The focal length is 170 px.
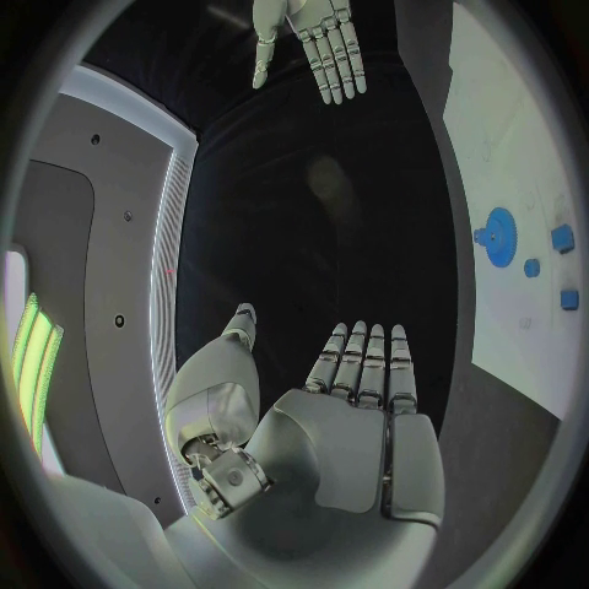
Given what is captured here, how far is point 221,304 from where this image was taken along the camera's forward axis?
2.854 feet

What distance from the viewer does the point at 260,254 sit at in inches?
30.12

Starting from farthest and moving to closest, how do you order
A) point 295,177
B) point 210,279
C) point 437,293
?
1. point 210,279
2. point 295,177
3. point 437,293

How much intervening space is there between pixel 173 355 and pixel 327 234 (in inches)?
51.41

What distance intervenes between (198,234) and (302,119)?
2.958 ft

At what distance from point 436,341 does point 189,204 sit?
1.719 metres

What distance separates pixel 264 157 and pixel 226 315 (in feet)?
2.412

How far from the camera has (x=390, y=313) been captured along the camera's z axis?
1.713 ft

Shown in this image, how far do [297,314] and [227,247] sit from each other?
0.522 metres

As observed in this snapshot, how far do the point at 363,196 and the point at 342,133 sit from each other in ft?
0.983

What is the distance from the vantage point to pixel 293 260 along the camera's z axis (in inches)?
27.11

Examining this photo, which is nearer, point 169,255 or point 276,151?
point 276,151

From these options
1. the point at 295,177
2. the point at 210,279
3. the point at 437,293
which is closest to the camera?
the point at 437,293

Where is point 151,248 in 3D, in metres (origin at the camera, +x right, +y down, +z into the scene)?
(-1.107, -0.278, 0.959)

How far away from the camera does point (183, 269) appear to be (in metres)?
1.087

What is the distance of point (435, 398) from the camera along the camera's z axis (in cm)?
43.3

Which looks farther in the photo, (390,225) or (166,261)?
(166,261)

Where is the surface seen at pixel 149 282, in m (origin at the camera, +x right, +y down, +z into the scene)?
(-1.109, -0.066, 0.952)

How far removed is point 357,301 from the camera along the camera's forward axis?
57.4 centimetres

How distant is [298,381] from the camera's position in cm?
65.5

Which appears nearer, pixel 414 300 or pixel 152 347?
pixel 414 300

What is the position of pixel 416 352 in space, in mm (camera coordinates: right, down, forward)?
(421, 166, 475)

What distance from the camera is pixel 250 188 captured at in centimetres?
82.5
